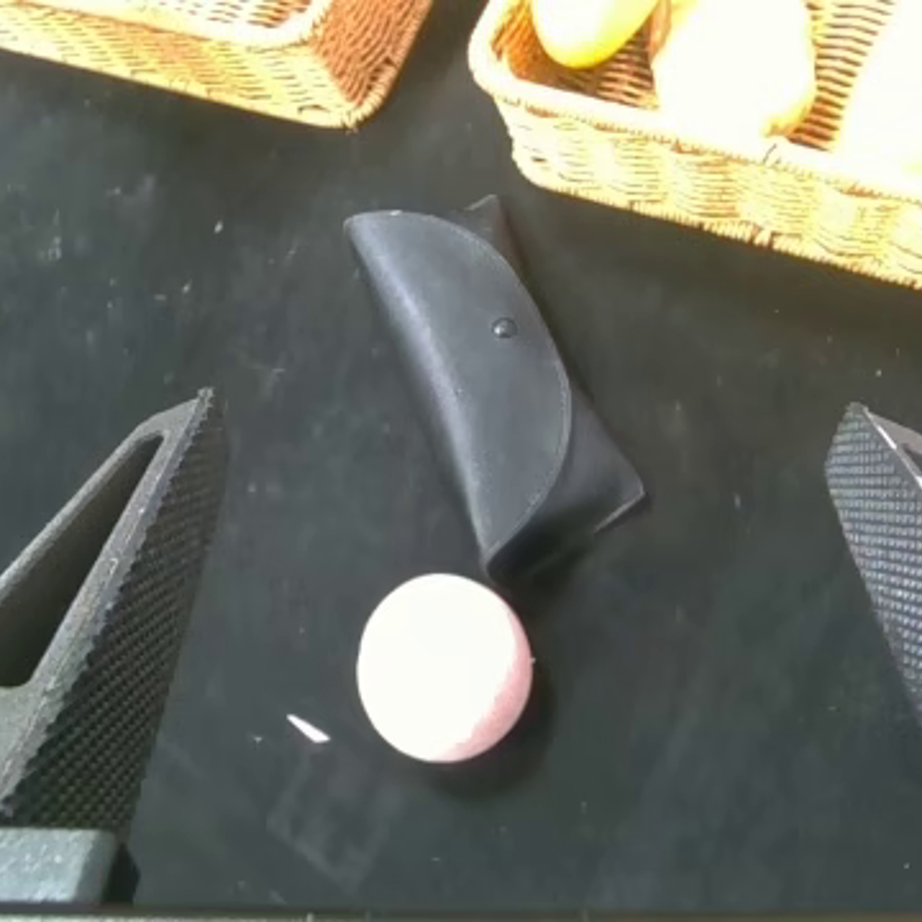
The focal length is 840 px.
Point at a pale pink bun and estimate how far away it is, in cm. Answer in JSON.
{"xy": [446, 664], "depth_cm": 30.2}
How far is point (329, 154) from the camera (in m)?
0.437
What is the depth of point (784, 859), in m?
0.285
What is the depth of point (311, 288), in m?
0.418
